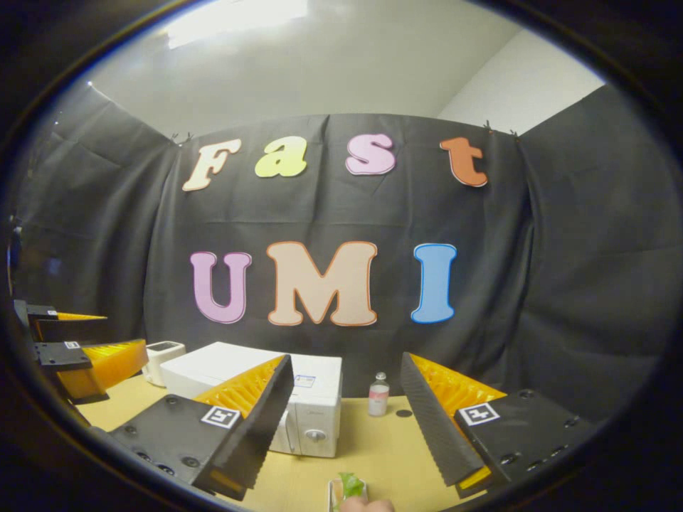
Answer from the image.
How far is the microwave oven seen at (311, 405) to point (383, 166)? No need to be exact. 0.87 metres
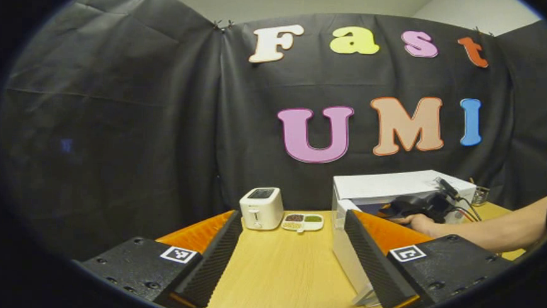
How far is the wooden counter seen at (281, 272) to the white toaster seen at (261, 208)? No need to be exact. 0.27 metres
